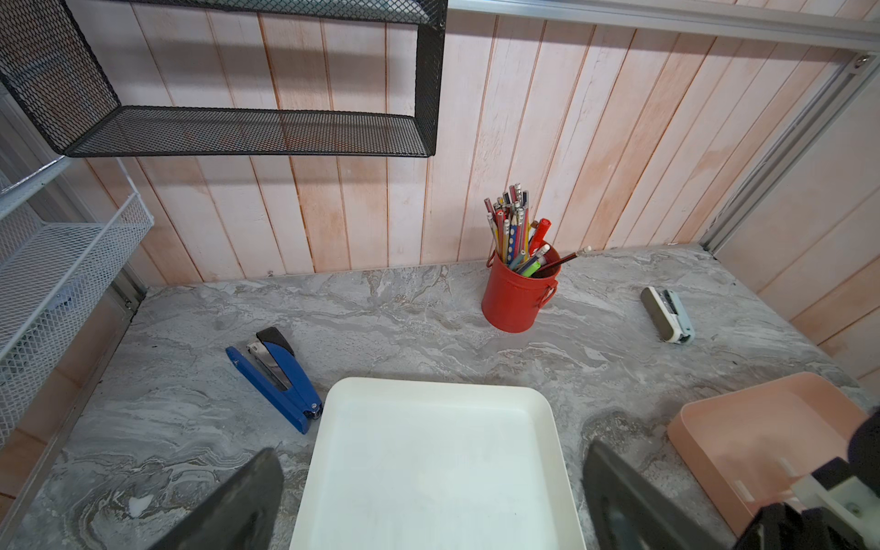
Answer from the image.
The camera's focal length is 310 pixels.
Is the gap between the fingertips and the blue stapler at pixel <274, 378> smaller than 20 cm? True or false?
false
